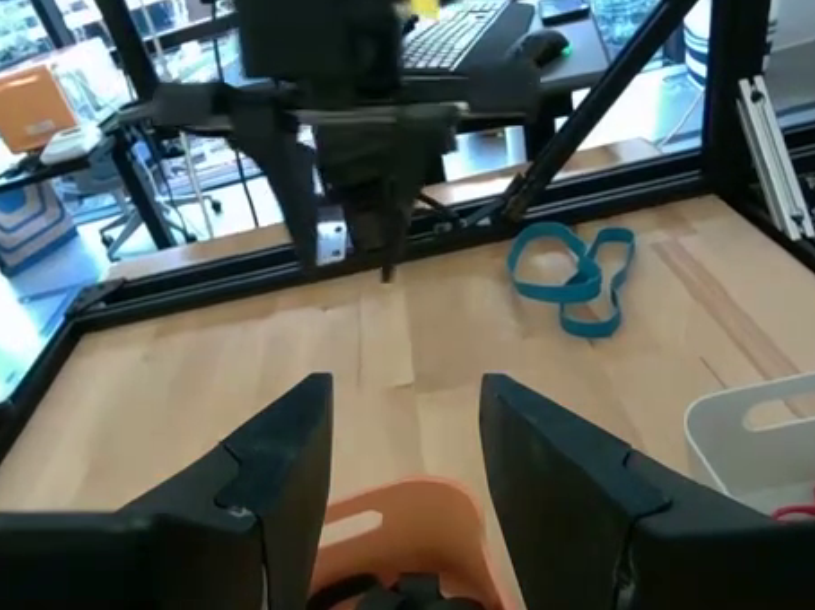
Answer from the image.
Would the gripper still be short of the orange basket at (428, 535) after advancing 10 inches in the direction it points?
nope
What's the horizontal offset of the orange basket from the tool tip in this view in inches?
right by 1.0 inches
